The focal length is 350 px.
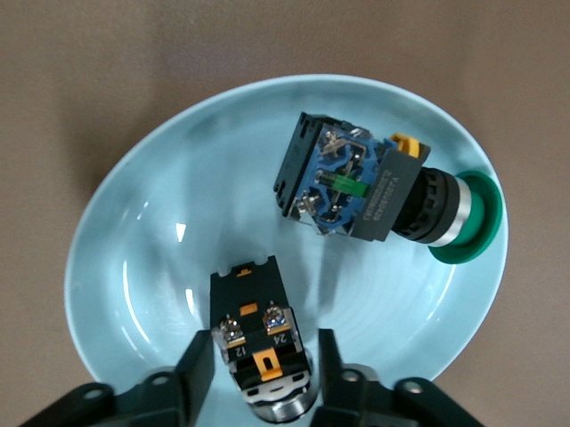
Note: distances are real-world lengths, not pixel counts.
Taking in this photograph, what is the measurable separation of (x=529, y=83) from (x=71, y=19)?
0.566 ft

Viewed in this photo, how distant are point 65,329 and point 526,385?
292 mm

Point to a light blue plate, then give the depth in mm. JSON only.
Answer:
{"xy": [134, 267], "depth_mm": 143}

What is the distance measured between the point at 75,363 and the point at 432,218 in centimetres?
17.2

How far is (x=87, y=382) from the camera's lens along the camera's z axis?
16.8cm

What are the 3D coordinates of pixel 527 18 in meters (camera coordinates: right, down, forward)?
(0.092, -0.077, 0.132)

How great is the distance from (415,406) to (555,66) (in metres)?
0.146

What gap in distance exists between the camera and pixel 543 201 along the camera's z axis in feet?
0.568

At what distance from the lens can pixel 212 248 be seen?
148 millimetres

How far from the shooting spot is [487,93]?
5.60 inches

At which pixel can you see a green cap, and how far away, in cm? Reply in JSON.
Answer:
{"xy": [484, 219], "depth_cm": 12.7}

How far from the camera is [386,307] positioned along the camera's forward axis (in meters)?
0.182

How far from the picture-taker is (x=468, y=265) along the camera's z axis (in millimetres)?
168

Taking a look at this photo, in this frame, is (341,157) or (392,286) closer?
(341,157)

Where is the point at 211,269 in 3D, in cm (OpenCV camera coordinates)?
(-3.4, 2.3, 15.2)

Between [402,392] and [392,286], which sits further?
[392,286]

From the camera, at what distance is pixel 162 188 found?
130 mm

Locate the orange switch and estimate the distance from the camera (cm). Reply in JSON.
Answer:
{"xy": [270, 366], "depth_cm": 12.7}

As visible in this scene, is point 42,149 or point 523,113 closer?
point 42,149

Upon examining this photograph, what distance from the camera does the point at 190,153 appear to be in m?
0.126
